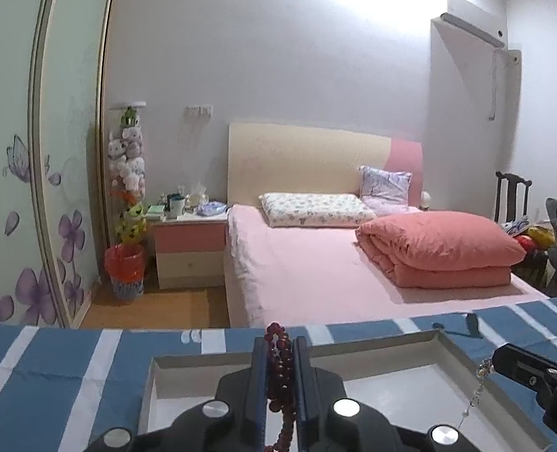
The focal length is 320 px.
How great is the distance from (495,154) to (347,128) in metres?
1.634

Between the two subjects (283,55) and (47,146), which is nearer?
(47,146)

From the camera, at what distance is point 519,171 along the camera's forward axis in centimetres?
240.0

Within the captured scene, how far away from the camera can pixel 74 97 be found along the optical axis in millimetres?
1413

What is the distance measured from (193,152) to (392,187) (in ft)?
4.576

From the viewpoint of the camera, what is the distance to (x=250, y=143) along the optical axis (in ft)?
6.802

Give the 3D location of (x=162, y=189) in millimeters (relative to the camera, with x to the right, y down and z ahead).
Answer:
(-784, -265, 2081)

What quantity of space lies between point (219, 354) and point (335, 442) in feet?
0.778

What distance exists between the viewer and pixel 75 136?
149.7 cm

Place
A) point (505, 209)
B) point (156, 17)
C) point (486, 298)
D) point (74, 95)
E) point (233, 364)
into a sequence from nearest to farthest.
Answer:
point (233, 364) → point (486, 298) → point (74, 95) → point (156, 17) → point (505, 209)

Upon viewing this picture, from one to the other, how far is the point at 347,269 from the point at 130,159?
1.422 metres

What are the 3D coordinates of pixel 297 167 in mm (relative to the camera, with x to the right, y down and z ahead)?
(124, -400, 2161)

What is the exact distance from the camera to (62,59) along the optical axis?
118.1 cm

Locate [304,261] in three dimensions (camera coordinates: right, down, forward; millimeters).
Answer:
(113, 152, 1366)

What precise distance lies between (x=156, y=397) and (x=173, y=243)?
1.680 meters

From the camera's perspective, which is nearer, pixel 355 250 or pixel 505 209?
pixel 355 250

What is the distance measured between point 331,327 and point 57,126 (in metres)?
1.586

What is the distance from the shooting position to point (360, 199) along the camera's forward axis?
7.216 ft

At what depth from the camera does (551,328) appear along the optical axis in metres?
0.388

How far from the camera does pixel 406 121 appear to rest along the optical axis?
2.298 metres

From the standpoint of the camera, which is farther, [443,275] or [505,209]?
[505,209]

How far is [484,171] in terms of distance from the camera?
8.441ft

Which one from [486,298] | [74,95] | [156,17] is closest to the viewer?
[486,298]
